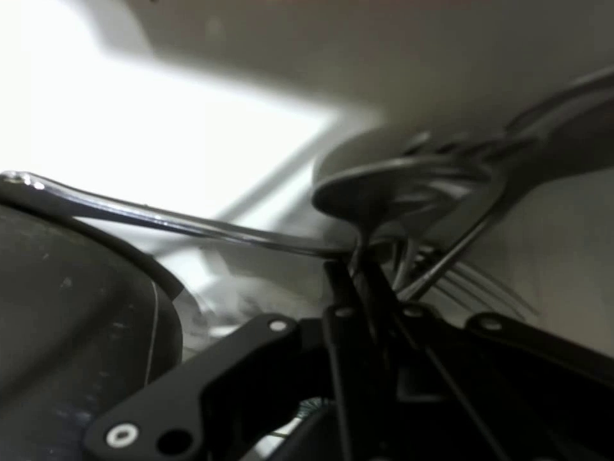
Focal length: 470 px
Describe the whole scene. A black gripper with visible screws reaches up from the bottom of the view toward a jumble of metal utensils, including a spoon-shaped one and some with tines. A dark, rounded object sits at the left edge. The surface behind is pale, with a bright patch of light at the upper left and shadows elsewhere.
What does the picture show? A black robotic gripper reaches in among shiny metal cutlery on a pale surface.
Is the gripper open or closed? The gripper's fingers look closed or nearly closed.
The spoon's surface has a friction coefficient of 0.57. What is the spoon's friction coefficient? It is 0.57.
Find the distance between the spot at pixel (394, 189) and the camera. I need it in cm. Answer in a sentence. From the lens, the spot at pixel (394, 189) is about 13.0 centimetres away.
